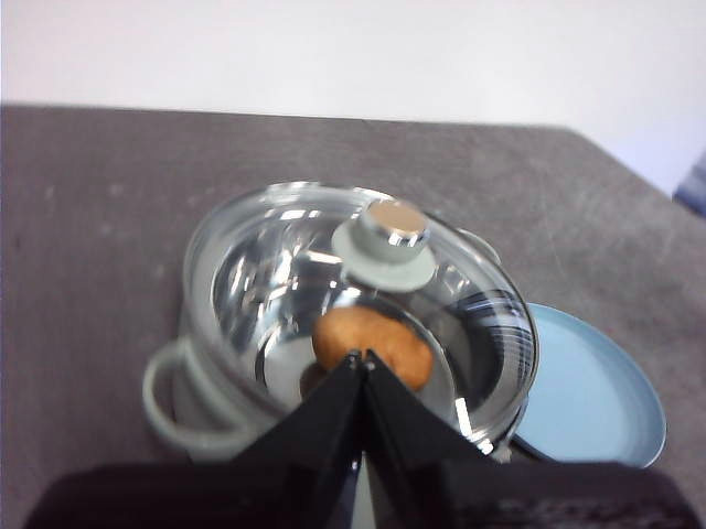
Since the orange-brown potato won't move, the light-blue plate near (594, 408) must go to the left in the image to meet it.
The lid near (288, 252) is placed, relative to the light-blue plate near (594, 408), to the left in this shot.
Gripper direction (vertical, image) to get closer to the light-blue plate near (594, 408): down.
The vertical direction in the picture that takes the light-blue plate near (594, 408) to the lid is up.
